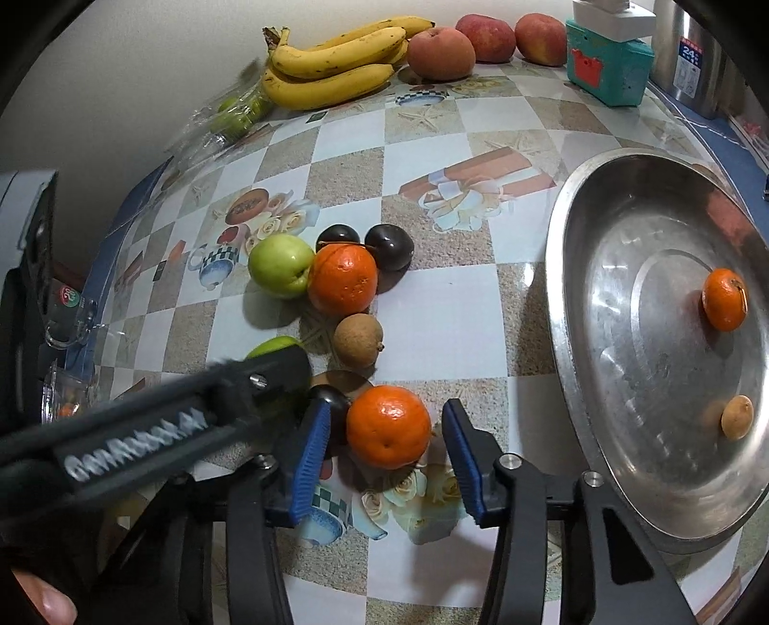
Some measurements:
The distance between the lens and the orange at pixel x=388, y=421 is 110 mm.
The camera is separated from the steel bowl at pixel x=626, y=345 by 113 mm.
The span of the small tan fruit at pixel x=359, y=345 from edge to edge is 23 mm.
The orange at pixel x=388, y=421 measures 35 mm across.
